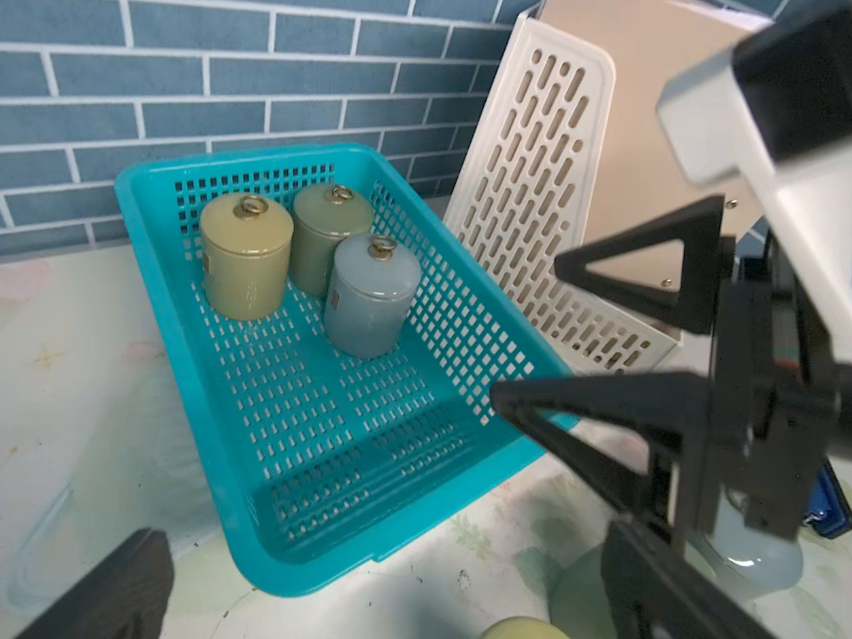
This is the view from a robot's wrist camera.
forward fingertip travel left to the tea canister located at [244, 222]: 308mm
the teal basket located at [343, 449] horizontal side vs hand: left
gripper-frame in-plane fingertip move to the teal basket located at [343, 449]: 35mm to the left, then 206mm down
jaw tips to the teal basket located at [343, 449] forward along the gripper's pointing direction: 213mm
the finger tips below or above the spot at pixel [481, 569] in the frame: above
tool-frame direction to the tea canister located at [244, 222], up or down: down
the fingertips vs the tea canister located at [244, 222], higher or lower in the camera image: lower
